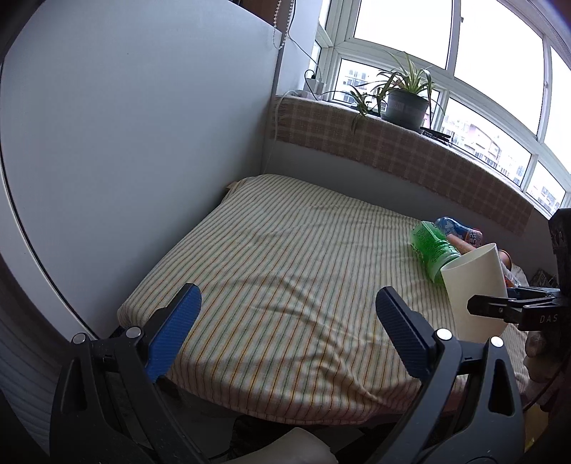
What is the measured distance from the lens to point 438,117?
944mm

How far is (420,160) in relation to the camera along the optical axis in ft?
1.61

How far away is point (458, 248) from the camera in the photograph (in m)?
0.31

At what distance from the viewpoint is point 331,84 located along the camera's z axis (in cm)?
105.0

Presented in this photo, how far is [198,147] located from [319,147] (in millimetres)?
334

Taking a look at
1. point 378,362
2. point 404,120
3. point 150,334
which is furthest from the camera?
point 404,120

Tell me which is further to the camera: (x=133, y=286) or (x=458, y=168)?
(x=458, y=168)

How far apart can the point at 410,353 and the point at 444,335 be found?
1.5cm

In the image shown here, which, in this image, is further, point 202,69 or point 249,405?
point 202,69

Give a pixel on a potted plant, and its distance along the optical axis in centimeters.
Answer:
[403, 100], 50.4 centimeters

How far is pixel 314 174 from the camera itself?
2.008ft

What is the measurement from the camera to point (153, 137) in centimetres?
25.3

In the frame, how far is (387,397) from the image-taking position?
15.6 cm

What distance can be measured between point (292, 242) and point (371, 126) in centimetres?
39.2

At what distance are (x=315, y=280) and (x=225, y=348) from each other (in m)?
0.14

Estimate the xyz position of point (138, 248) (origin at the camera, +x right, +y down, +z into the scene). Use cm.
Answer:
(-23.5, 3.5, 29.1)

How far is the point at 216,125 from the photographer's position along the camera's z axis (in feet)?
1.26

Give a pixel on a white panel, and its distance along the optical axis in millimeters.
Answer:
[124,143], 209 millimeters

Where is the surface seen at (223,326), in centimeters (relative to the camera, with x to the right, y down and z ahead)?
(-6.3, 10.0, 19.8)
